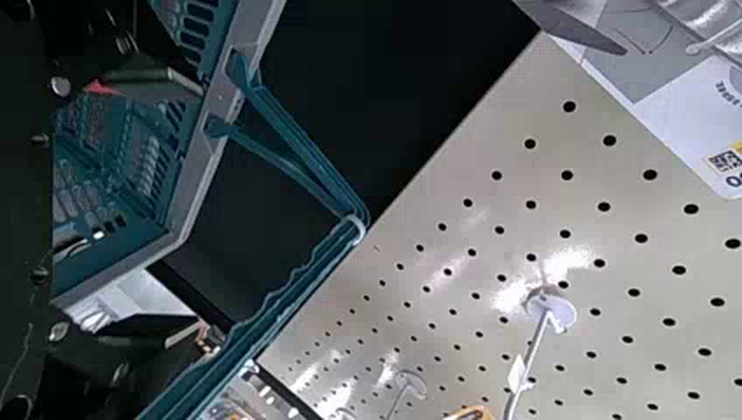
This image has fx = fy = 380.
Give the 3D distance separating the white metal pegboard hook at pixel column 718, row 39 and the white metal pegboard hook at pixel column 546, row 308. They're about 19.8 cm apart.
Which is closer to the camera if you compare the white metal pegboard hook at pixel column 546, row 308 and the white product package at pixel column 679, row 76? Should be the white product package.
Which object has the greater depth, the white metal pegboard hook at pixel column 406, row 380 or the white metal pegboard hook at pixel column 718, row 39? The white metal pegboard hook at pixel column 406, row 380 is further away.
